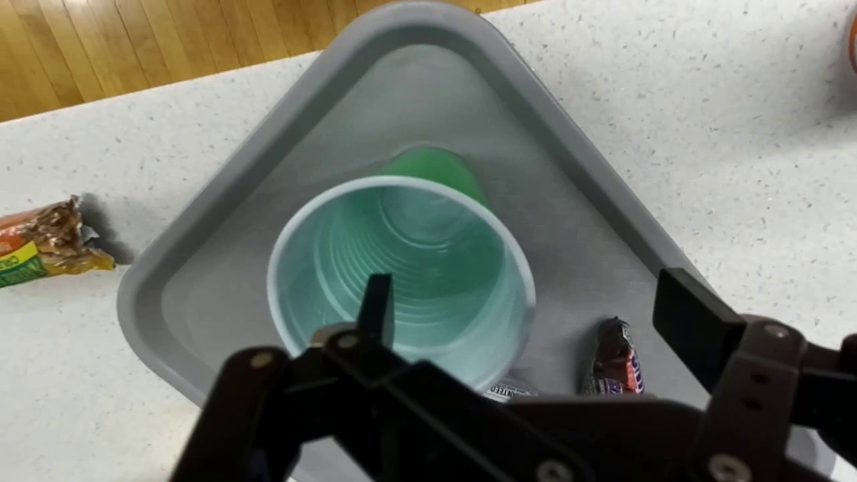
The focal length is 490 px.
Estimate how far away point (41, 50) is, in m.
1.13
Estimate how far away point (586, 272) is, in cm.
28.8
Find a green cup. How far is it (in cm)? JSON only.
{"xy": [403, 223], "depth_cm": 28.3}
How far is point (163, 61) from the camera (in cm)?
111.7
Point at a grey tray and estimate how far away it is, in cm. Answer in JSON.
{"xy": [420, 81], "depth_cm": 25.3}
